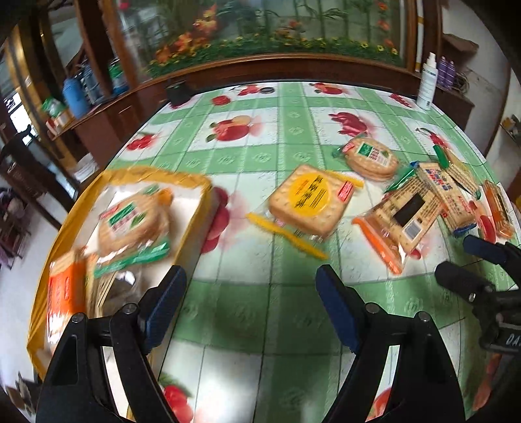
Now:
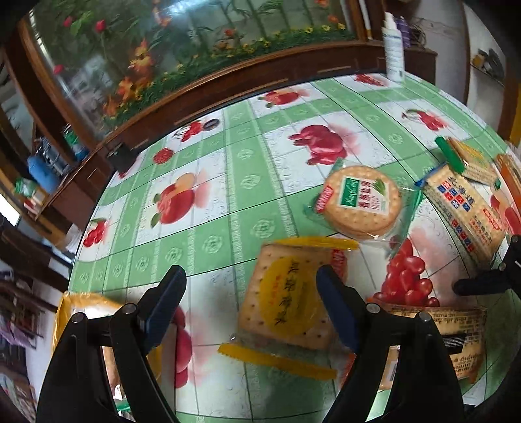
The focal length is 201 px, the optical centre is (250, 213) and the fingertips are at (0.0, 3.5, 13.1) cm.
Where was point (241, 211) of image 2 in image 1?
[286, 144]
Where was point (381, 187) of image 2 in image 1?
[386, 155]
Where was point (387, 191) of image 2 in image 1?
[389, 157]
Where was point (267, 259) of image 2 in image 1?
[302, 170]
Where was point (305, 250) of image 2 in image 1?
[328, 174]
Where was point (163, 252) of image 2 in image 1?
[216, 157]
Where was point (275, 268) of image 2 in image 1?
[306, 176]
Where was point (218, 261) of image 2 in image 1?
[265, 167]
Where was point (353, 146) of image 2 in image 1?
[373, 133]
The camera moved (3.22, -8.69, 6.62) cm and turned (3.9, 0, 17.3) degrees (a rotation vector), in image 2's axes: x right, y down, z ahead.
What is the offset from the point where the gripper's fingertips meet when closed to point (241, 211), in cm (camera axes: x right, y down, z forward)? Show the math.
In image 1: (286, 144)
Lens distortion: too large to triangulate
Estimated depth ≈ 20.6 cm
Right of the camera = (x - centre x) × depth / focal length = (241 - 250) × 20.6 / 201 = -0.9 cm
Down from the camera = (y - centre y) × depth / focal length = (211 - 213) × 20.6 / 201 = -0.2 cm
Offset = (right, down, depth) - fingertips = (-0.9, -0.2, 20.6) - (0.0, 3.5, 13.1) = (-0.9, -3.7, 7.5) cm
Would closing now pinch that exact spot? no
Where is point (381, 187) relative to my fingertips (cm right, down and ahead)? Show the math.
In image 1: (386, 155)
Lens distortion: too large to triangulate
Estimated depth ≈ 14.6 cm
Right of the camera ≈ 11.3 cm
Down from the camera ≈ -2.2 cm
Offset = (right, down, depth) - fingertips = (11.3, -2.2, 14.6) - (0.0, 3.5, 13.1) = (11.3, -5.7, 1.5) cm
Would closing now pinch that exact spot? no
